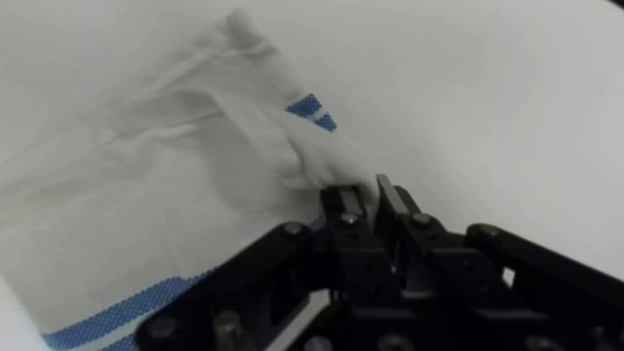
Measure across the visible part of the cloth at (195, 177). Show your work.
Real size ≈ 18.7 cm
Edge pixels: (16, 293), (316, 99)
Apparent size = √((316 − 16)² + (293 − 99)²) = 357 px
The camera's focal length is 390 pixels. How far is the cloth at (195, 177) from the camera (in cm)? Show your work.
Distance from the camera = focal length × real size ÷ apparent size = 390 × 18.7 ÷ 357 = 20.4 cm
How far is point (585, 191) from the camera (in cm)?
25.8
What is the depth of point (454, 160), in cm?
24.3
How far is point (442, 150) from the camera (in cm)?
24.1
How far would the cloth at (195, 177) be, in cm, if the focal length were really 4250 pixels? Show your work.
Distance from the camera = focal length × real size ÷ apparent size = 4250 × 18.7 ÷ 357 = 222.6 cm
